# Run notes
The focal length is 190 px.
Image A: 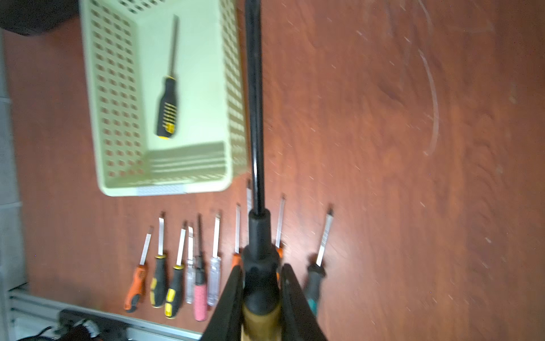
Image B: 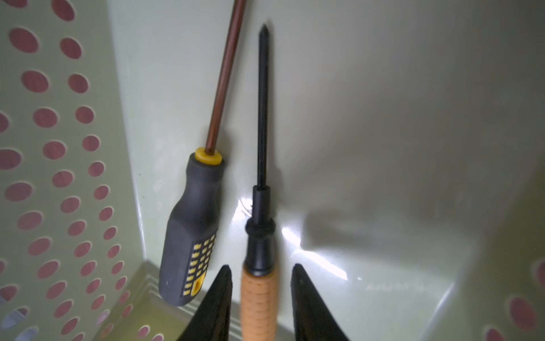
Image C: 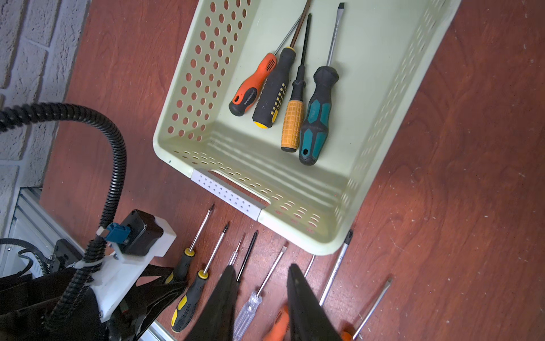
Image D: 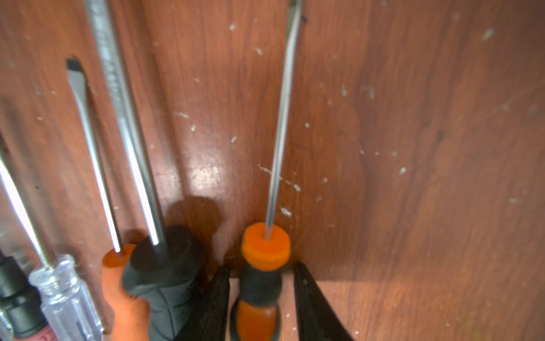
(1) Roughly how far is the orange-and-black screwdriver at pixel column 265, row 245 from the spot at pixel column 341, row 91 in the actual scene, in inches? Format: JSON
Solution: {"result_in": 2.2}
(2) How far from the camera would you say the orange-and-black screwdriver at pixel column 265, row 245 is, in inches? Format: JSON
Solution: {"result_in": 2.8}
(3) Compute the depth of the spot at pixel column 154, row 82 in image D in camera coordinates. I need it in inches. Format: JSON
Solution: {"result_in": 2.5}
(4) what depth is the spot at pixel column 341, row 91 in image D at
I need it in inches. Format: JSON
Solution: {"result_in": 2.4}
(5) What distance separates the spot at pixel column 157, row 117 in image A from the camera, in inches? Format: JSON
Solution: {"result_in": 12.1}
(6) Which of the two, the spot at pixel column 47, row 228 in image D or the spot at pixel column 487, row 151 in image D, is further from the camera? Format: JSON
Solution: {"result": "spot at pixel column 47, row 228 in image D"}
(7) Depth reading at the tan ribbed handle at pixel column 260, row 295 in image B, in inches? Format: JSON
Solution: {"result_in": 4.1}
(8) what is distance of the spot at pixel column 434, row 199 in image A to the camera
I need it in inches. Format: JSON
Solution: {"result_in": 9.3}
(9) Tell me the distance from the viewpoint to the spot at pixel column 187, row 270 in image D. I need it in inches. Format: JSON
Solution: {"result_in": 2.8}
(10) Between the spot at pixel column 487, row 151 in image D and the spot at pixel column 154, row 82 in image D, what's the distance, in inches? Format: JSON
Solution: {"result_in": 4.6}
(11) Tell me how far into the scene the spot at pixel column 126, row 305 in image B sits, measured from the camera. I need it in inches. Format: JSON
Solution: {"result_in": 6.6}
